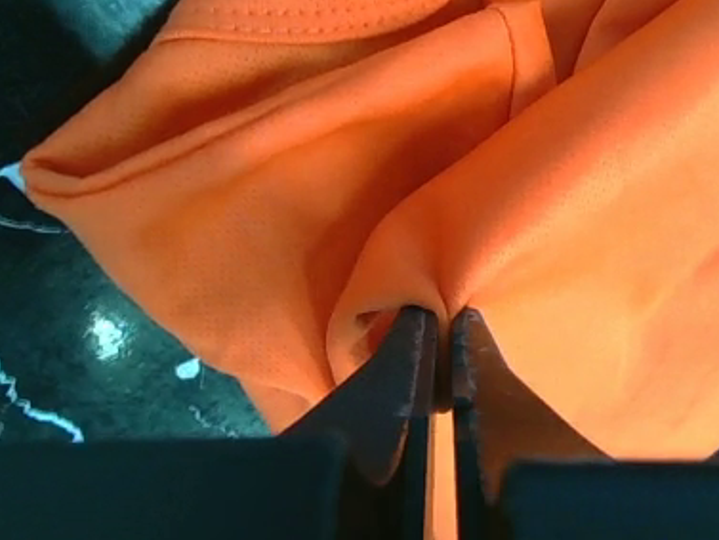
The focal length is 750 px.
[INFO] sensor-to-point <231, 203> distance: 149 mm
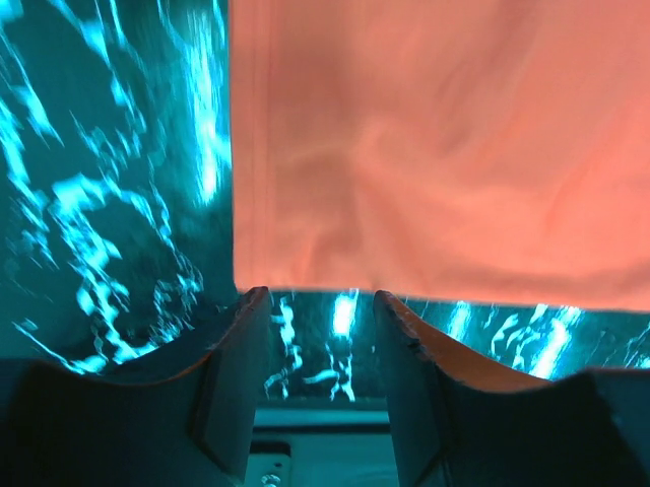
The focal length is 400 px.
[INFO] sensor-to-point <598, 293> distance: 240 mm
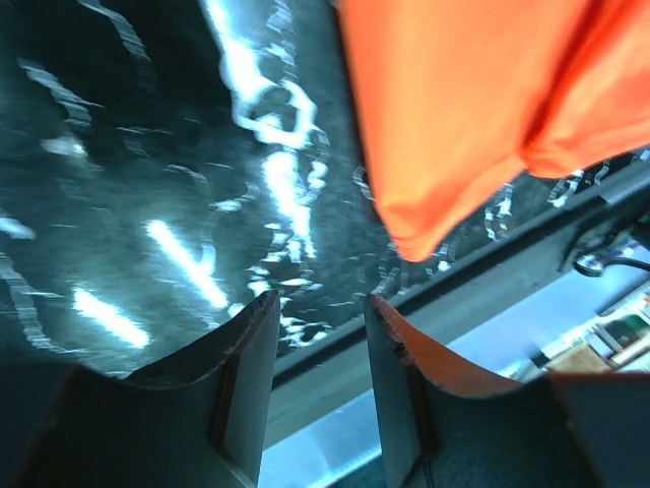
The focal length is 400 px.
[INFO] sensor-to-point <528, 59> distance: 157 mm
